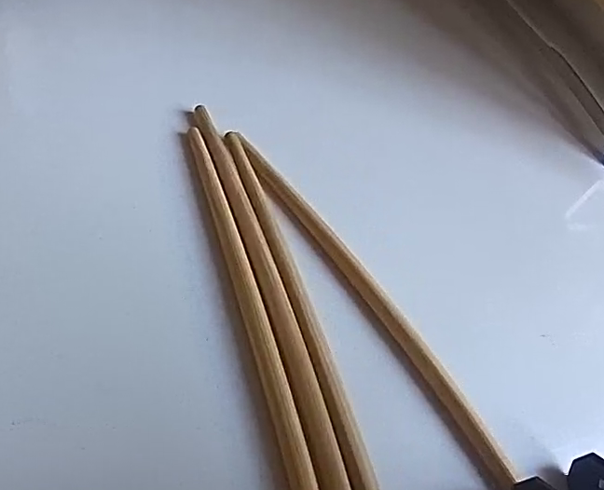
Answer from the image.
camera range to the surface at (129,362): 146 millimeters
distance camera to the surface at (521,220): 247 millimeters
camera-to-surface at (483,88) distance: 307 millimeters
z offset the surface at (222,210) from the surface at (260,485): 44 millimeters
the surface at (483,88)–the surface at (129,362) distance: 253 millimeters
point-to-point distance the surface at (260,485)–the surface at (222,210): 87 millimeters
the surface at (267,401) camera distance: 152 millimeters
